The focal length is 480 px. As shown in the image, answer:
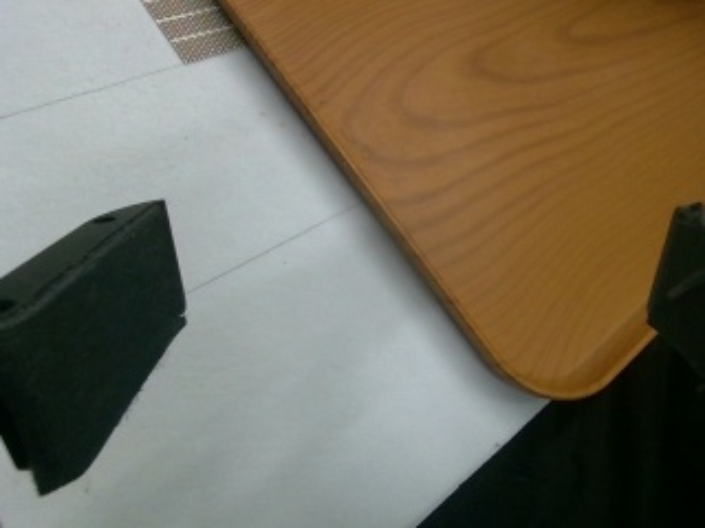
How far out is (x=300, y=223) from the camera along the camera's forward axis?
0.188 meters

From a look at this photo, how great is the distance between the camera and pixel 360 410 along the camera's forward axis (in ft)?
0.536

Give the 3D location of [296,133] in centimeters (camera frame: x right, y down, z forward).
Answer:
(-2.4, -5.6, 20.5)

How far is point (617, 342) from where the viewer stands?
0.618 feet

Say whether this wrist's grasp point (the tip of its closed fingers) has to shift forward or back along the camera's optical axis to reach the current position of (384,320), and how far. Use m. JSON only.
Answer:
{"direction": "forward", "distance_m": 0.072}

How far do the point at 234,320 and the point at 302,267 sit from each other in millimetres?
31

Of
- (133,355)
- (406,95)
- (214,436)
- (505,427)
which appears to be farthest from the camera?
(406,95)

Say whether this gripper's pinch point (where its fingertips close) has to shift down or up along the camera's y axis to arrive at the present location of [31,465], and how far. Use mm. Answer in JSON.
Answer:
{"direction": "down", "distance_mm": 30}

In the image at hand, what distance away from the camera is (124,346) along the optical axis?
7.6 cm

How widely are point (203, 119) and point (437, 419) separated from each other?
0.485 feet

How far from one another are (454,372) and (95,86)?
6.98 inches

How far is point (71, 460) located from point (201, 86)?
0.566 ft

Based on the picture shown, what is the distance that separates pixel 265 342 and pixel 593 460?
5.58 inches

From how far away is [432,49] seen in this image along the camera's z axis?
0.235 metres

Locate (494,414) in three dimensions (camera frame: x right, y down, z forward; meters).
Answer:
(0.052, 0.056, 0.173)

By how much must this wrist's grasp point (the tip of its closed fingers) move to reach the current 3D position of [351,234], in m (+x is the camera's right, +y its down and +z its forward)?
(-0.012, -0.007, 0.083)

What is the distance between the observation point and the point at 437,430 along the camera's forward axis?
16.6 centimetres

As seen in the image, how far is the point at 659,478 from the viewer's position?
19.9 centimetres

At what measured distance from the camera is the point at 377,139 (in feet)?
0.680

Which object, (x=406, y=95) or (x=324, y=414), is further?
(x=406, y=95)

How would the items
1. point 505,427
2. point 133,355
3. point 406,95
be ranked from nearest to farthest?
point 133,355 → point 505,427 → point 406,95

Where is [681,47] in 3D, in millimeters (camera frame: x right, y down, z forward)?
(205, -135, 282)

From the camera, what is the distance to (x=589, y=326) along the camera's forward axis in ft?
0.629

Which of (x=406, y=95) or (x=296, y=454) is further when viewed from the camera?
(x=406, y=95)

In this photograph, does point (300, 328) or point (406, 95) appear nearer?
point (300, 328)

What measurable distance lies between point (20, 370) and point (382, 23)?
0.228 meters

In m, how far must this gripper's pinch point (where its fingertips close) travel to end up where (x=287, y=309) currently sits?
0.077
